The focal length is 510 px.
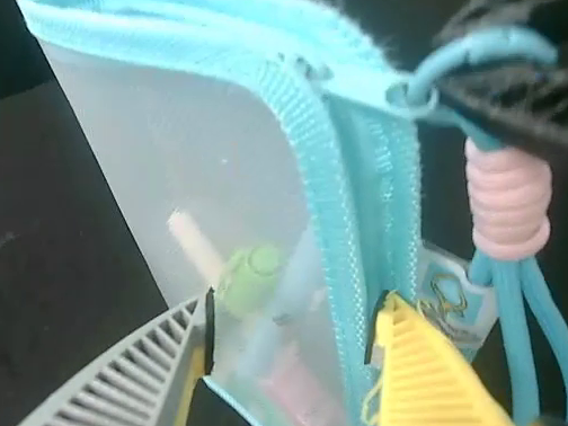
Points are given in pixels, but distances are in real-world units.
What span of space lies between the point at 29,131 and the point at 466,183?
1.307ft

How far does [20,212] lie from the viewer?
1.382ft

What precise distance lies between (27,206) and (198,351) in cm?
36.1

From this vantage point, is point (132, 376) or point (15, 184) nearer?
point (132, 376)

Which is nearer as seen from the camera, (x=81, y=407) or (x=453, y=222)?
(x=81, y=407)

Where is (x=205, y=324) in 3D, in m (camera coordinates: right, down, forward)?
(-0.019, 0.027, 0.126)

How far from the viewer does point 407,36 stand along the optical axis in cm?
46.7

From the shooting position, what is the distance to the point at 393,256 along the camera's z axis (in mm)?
130

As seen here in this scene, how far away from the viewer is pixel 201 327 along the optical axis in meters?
0.124

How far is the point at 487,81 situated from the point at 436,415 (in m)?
0.068

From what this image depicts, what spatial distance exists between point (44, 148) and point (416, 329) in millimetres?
440

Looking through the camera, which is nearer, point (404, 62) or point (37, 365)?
point (37, 365)

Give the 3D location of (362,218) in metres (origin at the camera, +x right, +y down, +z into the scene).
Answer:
(0.019, 0.001, 0.127)

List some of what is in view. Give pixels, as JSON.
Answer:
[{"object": "stationery", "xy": [251, 280]}, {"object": "pink bead", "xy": [507, 202]}]

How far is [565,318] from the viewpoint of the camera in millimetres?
285

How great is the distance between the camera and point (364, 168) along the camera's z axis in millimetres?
121

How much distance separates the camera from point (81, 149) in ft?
1.502

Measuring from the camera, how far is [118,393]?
0.096m
